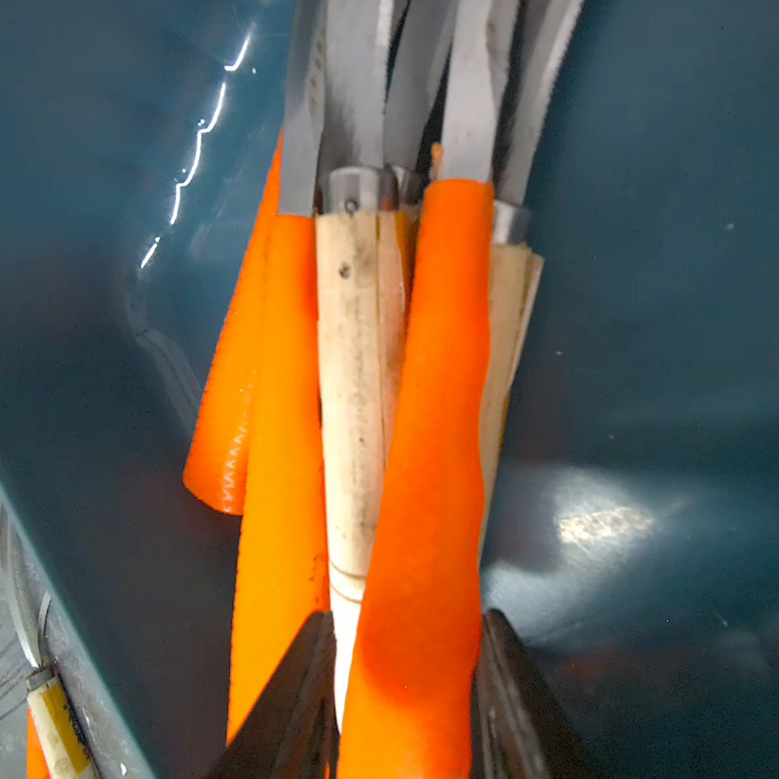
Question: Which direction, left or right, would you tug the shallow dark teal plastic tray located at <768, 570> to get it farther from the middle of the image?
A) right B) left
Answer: A) right

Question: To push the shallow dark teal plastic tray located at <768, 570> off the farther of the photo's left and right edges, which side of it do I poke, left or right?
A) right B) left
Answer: A) right

